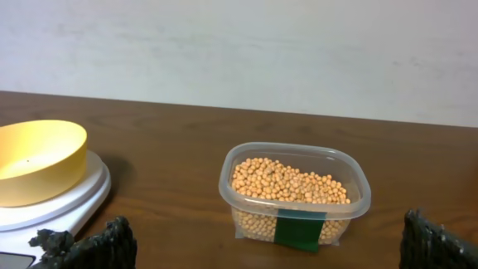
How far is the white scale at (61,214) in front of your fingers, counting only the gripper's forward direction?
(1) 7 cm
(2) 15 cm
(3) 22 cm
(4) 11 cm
2
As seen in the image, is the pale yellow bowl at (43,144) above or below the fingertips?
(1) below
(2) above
2
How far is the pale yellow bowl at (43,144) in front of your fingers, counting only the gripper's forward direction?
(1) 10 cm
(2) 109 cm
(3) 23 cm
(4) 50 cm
3
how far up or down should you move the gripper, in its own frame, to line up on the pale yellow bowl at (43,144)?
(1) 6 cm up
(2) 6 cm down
2
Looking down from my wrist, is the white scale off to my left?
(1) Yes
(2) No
1
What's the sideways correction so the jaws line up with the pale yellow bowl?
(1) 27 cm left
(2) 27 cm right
1
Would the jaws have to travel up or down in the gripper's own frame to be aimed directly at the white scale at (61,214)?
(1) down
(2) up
1
